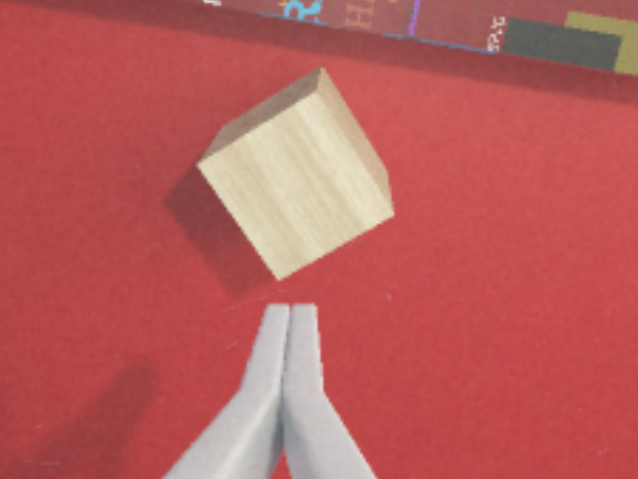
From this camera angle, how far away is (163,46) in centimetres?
26.5

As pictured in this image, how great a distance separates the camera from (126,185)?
285 mm

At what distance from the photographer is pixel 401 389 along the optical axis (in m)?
0.31

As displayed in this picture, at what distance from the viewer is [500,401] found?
1.031ft

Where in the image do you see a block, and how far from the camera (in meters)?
(299, 174), 0.227 meters
